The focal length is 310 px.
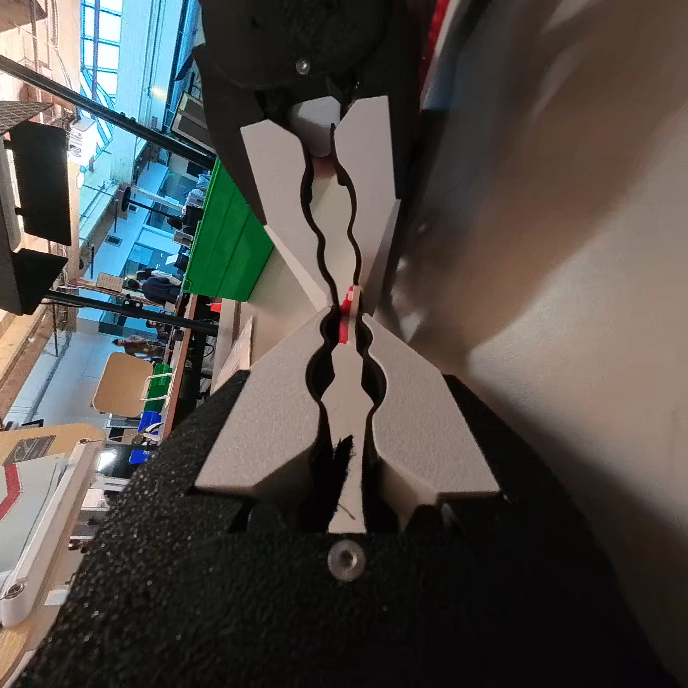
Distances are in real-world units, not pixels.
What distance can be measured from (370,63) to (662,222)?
0.120m

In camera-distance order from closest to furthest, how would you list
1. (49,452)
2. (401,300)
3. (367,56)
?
(367,56), (401,300), (49,452)

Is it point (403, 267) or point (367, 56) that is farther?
point (403, 267)

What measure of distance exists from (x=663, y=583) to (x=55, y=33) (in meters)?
7.350

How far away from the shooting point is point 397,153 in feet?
0.450

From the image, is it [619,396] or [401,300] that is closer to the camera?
[619,396]

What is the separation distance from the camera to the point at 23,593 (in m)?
0.261

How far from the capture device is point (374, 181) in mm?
140

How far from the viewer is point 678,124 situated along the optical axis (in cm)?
9.2

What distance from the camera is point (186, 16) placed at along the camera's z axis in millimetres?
4836

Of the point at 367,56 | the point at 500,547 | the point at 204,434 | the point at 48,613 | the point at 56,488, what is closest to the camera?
the point at 500,547

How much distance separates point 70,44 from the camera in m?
4.465

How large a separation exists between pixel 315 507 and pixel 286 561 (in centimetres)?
16.1

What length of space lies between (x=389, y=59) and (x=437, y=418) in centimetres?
14.4

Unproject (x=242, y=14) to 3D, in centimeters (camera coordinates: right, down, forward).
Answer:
(-4.0, -12.8, 12.1)

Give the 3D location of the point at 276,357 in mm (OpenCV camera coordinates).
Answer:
(-22, 4, 101)

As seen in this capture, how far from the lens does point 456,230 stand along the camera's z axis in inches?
6.27

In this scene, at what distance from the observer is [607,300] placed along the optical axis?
97mm

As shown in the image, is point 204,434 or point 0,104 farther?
point 0,104

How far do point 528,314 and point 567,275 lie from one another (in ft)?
0.058

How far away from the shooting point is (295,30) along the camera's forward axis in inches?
4.81

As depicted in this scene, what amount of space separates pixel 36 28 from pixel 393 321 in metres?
6.844

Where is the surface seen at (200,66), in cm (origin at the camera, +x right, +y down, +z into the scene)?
(-5.9, -11.5, 12.9)
